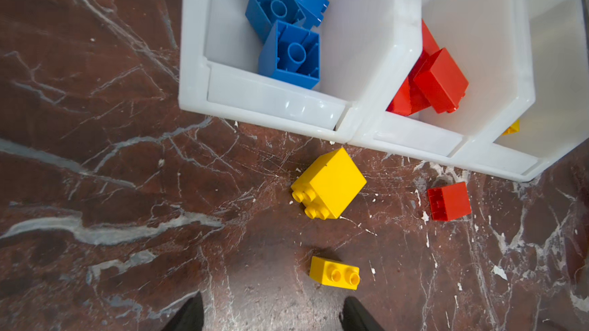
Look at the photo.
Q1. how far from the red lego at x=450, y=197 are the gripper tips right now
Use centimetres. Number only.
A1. 22.4

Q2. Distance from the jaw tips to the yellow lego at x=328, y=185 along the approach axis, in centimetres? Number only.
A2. 7.9

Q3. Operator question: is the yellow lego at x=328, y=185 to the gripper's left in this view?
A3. no

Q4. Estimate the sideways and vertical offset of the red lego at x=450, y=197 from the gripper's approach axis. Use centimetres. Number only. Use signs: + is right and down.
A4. 17.9, 2.8

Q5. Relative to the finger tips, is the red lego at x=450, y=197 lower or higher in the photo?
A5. higher

